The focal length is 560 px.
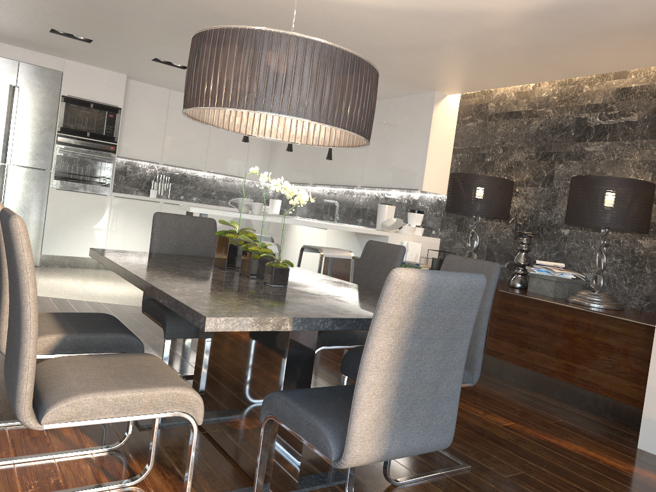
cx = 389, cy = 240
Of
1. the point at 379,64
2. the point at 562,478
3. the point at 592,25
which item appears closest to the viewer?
the point at 562,478

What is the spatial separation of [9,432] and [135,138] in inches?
231

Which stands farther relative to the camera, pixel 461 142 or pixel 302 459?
pixel 461 142

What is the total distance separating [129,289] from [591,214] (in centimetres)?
475

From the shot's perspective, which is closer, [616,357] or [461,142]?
[616,357]

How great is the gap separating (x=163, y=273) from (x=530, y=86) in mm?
4095

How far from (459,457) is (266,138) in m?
1.83

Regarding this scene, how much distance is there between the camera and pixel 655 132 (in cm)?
431

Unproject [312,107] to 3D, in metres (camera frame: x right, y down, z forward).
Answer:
(-0.29, -0.50, 2.10)

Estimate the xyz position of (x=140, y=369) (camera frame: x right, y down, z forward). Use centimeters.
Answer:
(-82, 42, 185)

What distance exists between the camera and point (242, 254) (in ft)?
8.21

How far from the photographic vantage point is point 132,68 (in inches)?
264

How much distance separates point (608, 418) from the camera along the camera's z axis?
12.1 feet

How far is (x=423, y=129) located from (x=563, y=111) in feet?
4.94

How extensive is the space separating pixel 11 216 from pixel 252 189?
25.0 ft

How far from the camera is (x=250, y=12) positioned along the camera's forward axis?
4204 millimetres

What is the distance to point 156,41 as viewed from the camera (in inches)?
212

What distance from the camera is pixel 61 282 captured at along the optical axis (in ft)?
19.5

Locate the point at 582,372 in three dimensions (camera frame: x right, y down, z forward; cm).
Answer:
(131, 90, 383)

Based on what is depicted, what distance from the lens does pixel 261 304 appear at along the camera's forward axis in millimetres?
1815

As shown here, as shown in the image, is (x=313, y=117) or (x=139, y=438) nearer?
(x=313, y=117)

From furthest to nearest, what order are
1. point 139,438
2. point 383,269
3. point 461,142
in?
point 461,142
point 383,269
point 139,438

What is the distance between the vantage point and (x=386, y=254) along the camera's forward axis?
10.6 feet
